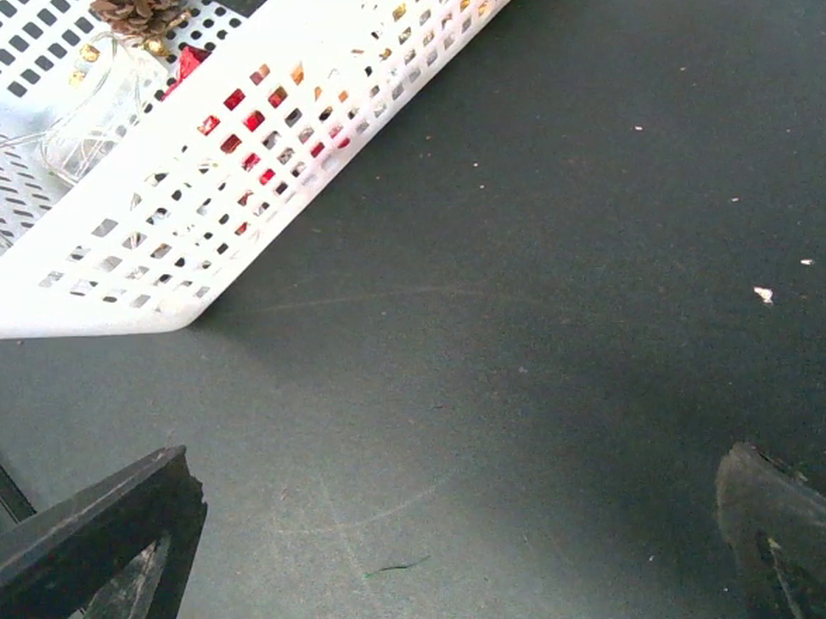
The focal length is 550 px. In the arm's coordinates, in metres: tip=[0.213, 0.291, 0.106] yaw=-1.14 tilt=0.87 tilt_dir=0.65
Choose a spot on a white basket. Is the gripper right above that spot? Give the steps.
White basket: at (132, 252)
Where the gripper would land: (531, 490)
Error right in the picture ≈ -0.112 m
Error up in the picture ≈ 0.068 m
Picture right, in the arm's axes = (cos(yaw), sin(yaw)) = (cos(-1.14), sin(-1.14)) = (0.418, -0.909)
Picture up, in the arm's axes = (-sin(yaw), cos(yaw)) = (0.909, 0.418)
Move = error right * picture right + error up * picture up = -0.112 * (0.418, -0.909) + 0.068 * (0.909, 0.418) = (0.015, 0.130) m
Goal = tip + move = (0.213, 0.291) + (0.015, 0.130) = (0.228, 0.421) m
Length of the move = sqrt(0.015^2 + 0.130^2) = 0.131 m
Lined up (within 0.02 m)? 0.131 >= 0.02, so no
